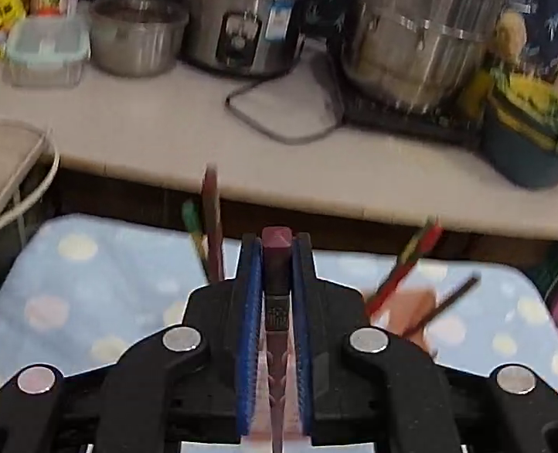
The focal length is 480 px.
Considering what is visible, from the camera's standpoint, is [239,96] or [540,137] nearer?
[540,137]

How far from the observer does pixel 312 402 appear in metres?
0.075

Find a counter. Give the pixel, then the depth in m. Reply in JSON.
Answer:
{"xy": [151, 124], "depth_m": 0.698}

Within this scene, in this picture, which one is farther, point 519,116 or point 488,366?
point 519,116

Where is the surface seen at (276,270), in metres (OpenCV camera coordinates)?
(-0.001, 0.011, 0.117)

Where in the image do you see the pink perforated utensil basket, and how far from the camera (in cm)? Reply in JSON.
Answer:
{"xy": [419, 310], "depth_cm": 40.1}

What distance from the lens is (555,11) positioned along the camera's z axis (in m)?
0.915

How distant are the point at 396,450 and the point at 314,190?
1.998 ft

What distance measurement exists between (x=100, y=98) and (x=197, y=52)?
218 mm

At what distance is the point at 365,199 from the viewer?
671 millimetres

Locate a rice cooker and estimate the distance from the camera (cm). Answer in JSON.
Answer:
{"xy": [246, 23], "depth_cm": 77.4}

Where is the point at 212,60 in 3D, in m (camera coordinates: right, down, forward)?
(-0.124, -0.301, 0.828)

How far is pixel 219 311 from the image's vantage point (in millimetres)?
97

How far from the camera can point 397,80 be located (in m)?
0.772

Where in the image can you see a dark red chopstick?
(277, 362)

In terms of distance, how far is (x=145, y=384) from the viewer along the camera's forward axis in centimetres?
7.1

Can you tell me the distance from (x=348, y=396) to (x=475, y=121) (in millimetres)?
902

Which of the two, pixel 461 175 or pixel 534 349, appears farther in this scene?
pixel 461 175

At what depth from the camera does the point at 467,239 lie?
34.94 inches

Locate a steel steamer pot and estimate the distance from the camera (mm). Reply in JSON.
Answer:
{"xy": [429, 16], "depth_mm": 683}

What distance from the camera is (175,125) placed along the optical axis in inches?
27.87

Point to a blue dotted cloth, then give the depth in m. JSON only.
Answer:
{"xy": [90, 318], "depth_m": 0.463}

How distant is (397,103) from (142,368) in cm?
80.4
